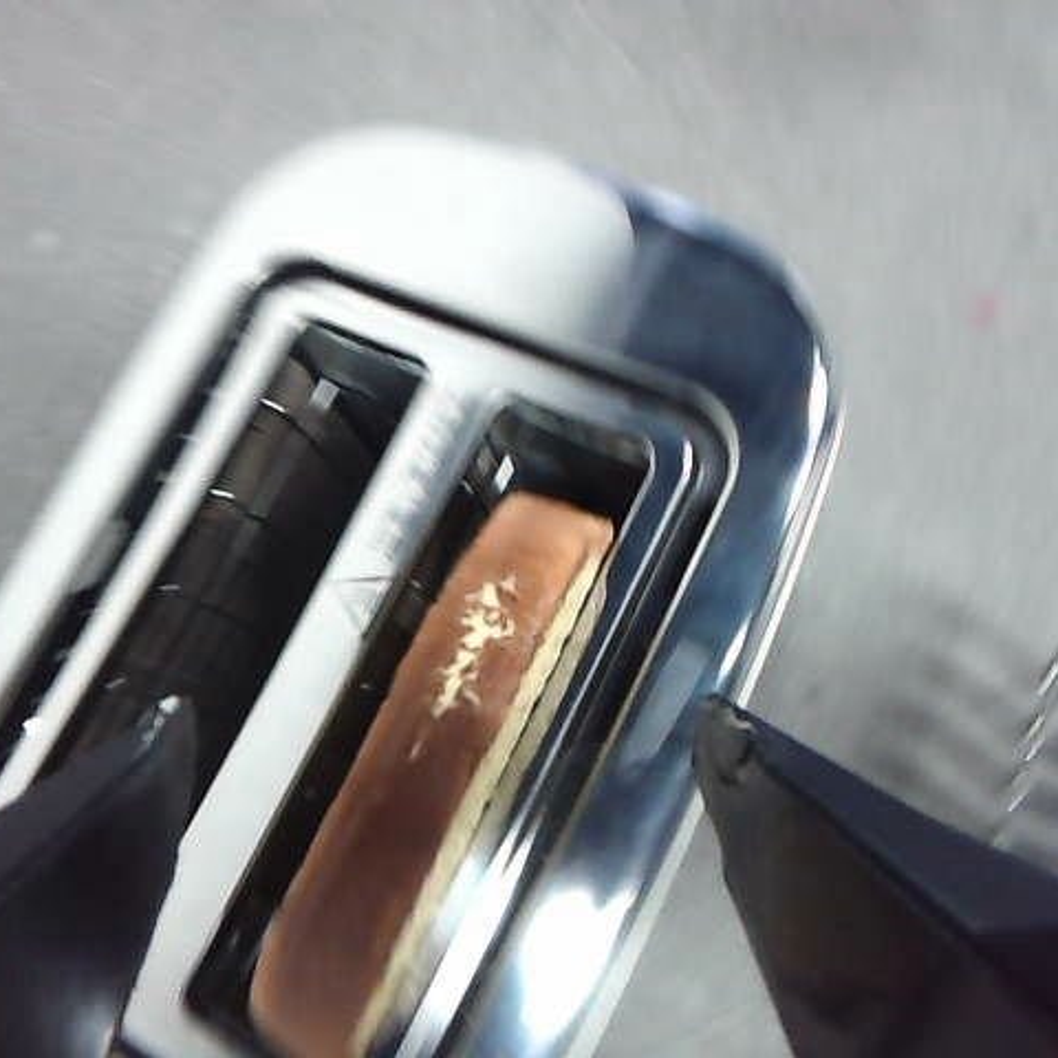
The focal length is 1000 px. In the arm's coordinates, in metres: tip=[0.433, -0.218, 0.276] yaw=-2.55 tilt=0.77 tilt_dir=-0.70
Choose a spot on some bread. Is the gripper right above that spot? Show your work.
Bread: pixel (364, 898)
Where the gripper would land: (486, 759)
Gap right in the picture ≈ -0.019 m
Gap up in the picture ≈ -0.020 m
Picture right, in the arm's axes = (cos(yaw), sin(yaw)) = (cos(-2.55), sin(-2.55)) = (-0.830, -0.558)
Picture up, in the arm's axes = (-sin(yaw), cos(yaw)) = (0.558, -0.830)
Move = gap right × picture right + gap up × picture up = -0.019 × (-0.830, -0.558) + (-0.020) × (0.558, -0.830) = (0.005, 0.027) m
Goal = tip + move = (0.433, -0.218) + (0.005, 0.027) = (0.438, -0.191) m
Distance to move = √(0.005² + 0.027²) = 0.027 m
Lined up (within 0.02 m)? 0.027 ≥ 0.02, so no
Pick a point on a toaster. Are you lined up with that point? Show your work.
Toaster: pixel (426, 325)
Where the gripper would land: (486, 759)
Gap right in the picture ≈ -0.020 m
Gap up in the picture ≈ 0.104 m
Picture right, in the arm's axes = (cos(yaw), sin(yaw)) = (cos(-2.55), sin(-2.55)) = (-0.830, -0.558)
Picture up, in the arm's axes = (-sin(yaw), cos(yaw)) = (0.558, -0.830)
Move = gap right × picture right + gap up × picture up = -0.020 × (-0.830, -0.558) + 0.104 × (0.558, -0.830) = (0.075, -0.075) m
Goal = tip + move = (0.433, -0.218) + (0.075, -0.075) = (0.508, -0.293) m
Distance to move = √(0.075² + (-0.075)²) = 0.106 m
Lined up (within 0.02 m)? 0.106 ≥ 0.02, so no
